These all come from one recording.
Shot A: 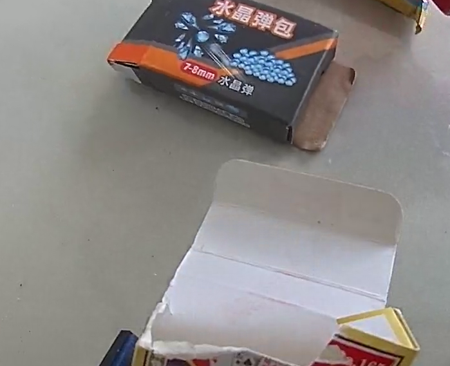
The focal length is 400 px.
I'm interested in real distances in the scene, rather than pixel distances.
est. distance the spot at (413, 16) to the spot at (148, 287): 18.4 cm
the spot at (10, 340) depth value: 17.1 cm
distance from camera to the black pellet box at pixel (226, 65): 15.6 cm
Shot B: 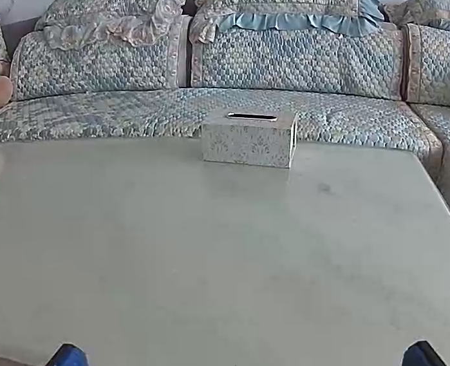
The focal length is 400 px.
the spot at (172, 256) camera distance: 54.9 cm
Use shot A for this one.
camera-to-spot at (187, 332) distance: 8.6 cm
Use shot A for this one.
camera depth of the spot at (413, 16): 17.2 cm
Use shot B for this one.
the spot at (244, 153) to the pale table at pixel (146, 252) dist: 33.1 cm
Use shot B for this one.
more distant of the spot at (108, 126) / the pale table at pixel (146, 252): the spot at (108, 126)
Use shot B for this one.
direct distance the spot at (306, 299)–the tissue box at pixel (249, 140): 40.2 cm
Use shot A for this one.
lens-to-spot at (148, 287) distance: 16.8 cm
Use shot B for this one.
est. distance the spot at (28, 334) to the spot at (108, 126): 93.9 cm
